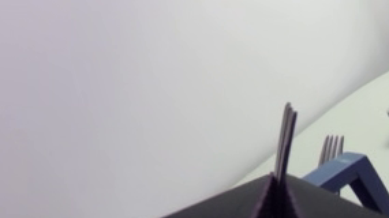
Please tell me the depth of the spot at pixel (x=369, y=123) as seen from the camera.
Roughly 57.0 cm
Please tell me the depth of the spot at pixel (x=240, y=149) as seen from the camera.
Roughly 72.0 cm
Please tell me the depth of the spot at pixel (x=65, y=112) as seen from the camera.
Roughly 62.0 cm
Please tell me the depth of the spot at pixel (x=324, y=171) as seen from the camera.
Roughly 14.5 cm
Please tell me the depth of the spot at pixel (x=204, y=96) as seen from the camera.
Roughly 69.9 cm
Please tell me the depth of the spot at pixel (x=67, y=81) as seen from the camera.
Roughly 62.1 cm
